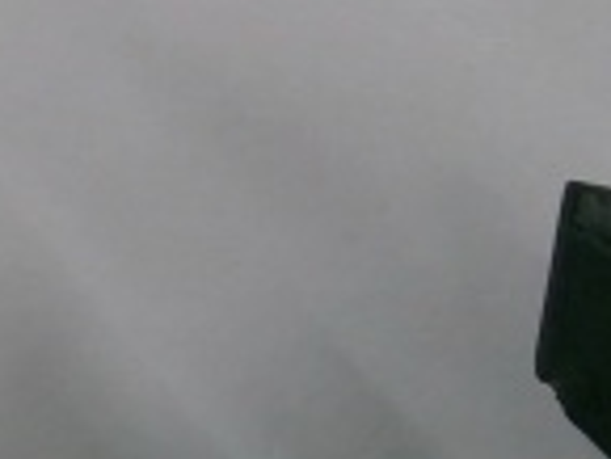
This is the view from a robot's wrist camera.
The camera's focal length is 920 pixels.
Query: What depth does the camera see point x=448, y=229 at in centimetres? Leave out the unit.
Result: 14.5
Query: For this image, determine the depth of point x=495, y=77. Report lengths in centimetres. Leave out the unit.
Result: 16.0
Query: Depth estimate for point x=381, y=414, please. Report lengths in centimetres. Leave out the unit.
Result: 13.0
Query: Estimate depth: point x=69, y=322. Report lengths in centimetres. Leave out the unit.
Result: 13.3
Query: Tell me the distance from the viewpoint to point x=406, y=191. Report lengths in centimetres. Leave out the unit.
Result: 14.8
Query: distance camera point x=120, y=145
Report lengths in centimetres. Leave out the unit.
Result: 14.9
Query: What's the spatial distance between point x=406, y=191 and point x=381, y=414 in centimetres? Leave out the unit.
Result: 3.6
